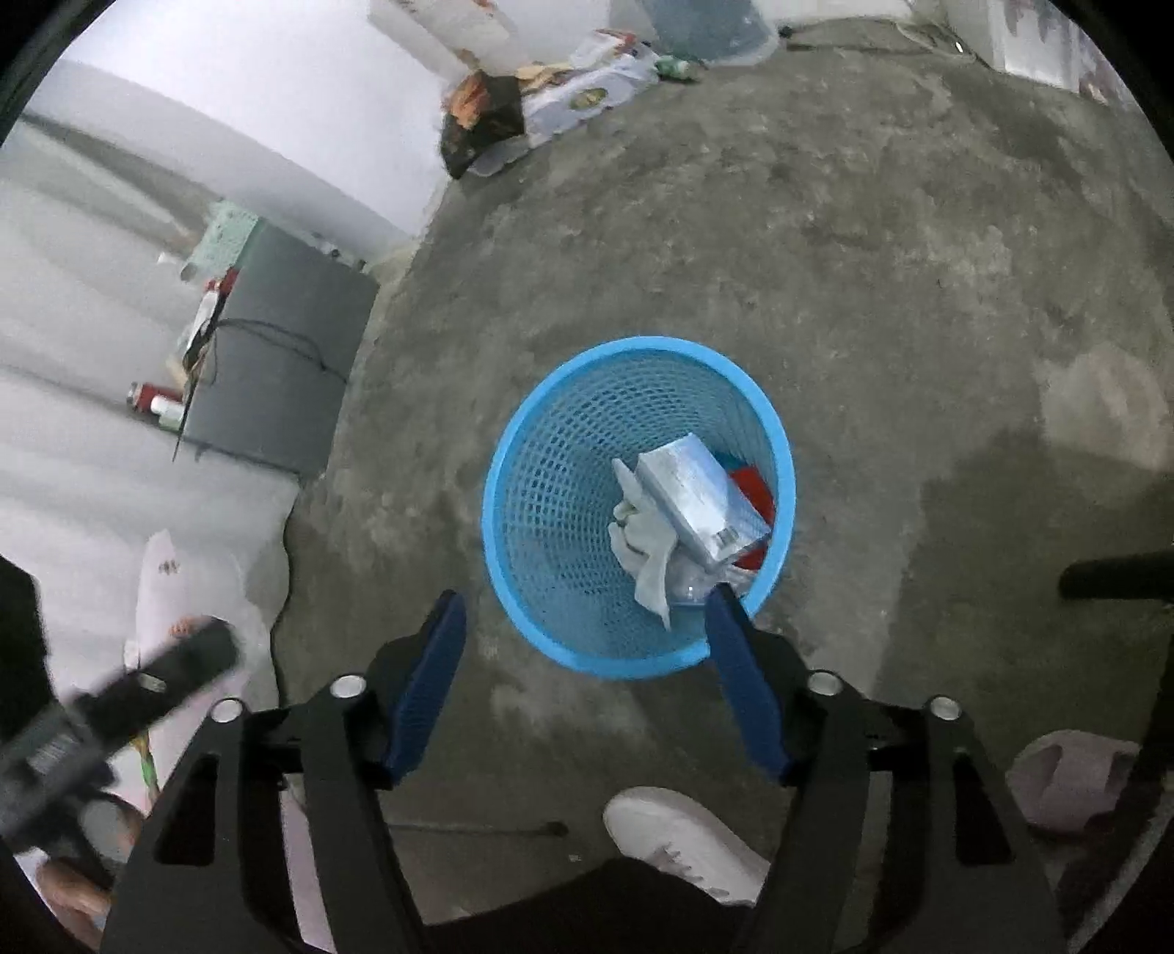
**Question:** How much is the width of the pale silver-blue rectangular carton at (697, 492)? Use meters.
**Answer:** 0.07m or so.

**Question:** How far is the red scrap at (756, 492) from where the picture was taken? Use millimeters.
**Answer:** Depth: 425mm.

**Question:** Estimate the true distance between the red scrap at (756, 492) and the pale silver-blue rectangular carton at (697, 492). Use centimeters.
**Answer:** I'd say 7cm.

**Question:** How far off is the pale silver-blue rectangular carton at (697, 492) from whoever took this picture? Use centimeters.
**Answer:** Roughly 41cm from the viewpoint.

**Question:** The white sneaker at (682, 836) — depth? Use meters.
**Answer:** Around 0.37m.

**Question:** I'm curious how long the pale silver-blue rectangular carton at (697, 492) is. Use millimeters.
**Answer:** around 130mm

